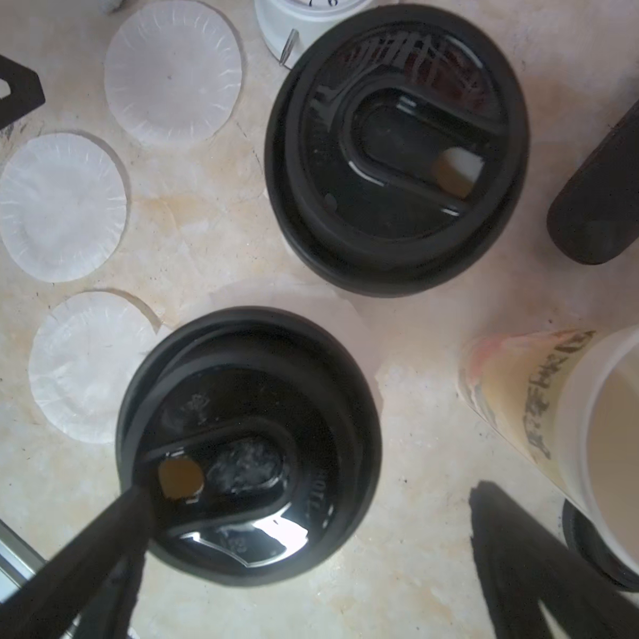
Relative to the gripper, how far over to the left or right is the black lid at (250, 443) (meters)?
left: 0.018m
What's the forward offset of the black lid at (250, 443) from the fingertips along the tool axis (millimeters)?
20mm
